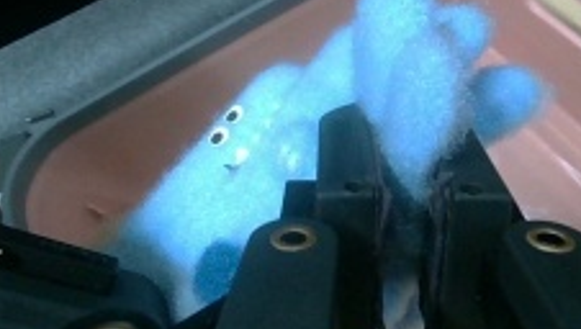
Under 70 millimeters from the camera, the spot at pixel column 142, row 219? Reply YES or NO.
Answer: NO
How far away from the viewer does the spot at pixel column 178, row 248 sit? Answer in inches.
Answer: 5.0 inches.
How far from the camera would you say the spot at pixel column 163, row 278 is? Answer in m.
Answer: Close to 0.128 meters.
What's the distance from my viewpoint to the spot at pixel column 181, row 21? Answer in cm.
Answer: That's 125.1 centimeters.
